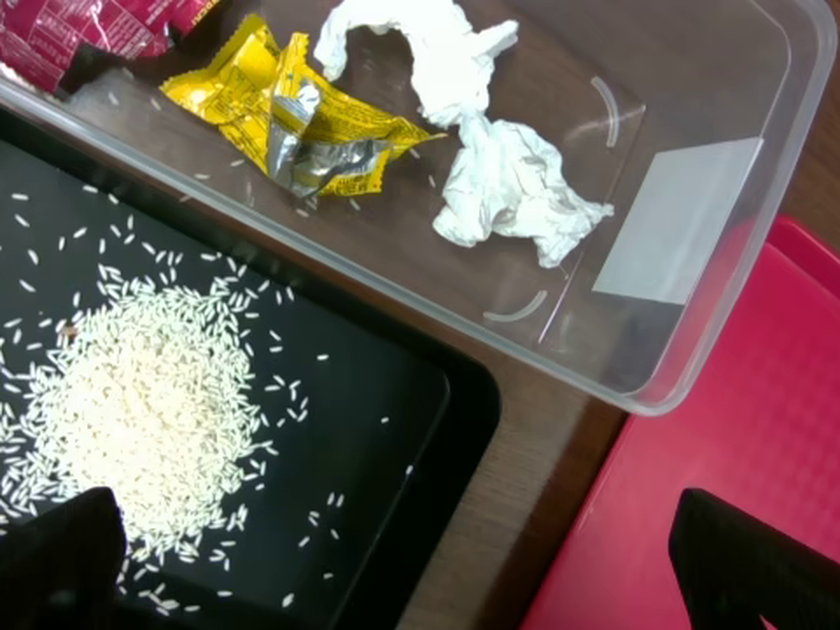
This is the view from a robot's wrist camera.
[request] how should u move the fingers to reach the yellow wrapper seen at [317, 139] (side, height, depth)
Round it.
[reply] 4 centimetres to the left / 3 centimetres up / 18 centimetres forward
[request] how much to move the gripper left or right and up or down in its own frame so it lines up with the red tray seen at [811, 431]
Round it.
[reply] 27 centimetres to the right / 16 centimetres down
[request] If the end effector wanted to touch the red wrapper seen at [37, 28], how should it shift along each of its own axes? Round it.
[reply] 14 centimetres to the left / 8 centimetres up / 17 centimetres forward
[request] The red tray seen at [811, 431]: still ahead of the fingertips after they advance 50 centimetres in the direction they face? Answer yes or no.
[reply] no
